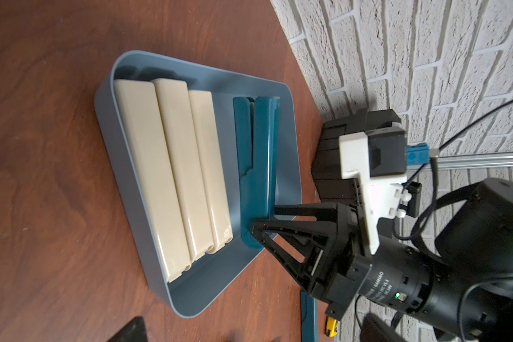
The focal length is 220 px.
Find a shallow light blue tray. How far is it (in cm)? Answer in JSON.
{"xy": [194, 290], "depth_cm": 21.0}
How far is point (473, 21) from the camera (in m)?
0.390
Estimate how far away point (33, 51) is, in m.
0.132
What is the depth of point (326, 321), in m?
0.670
